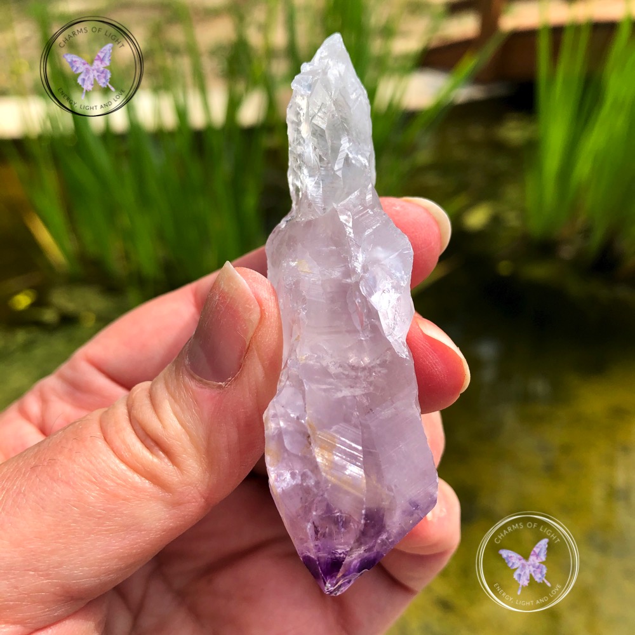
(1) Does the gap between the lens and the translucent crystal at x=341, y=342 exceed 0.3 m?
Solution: No.
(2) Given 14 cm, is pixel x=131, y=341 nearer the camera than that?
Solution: No.
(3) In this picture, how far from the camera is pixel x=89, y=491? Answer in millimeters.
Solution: Looks like 137 mm.
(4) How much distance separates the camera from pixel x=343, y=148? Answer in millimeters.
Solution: I'd estimate 150 mm.
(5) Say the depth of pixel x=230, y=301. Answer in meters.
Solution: Somewhere near 0.138 m.
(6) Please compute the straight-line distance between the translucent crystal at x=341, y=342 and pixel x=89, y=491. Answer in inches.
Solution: About 1.8 in apart.
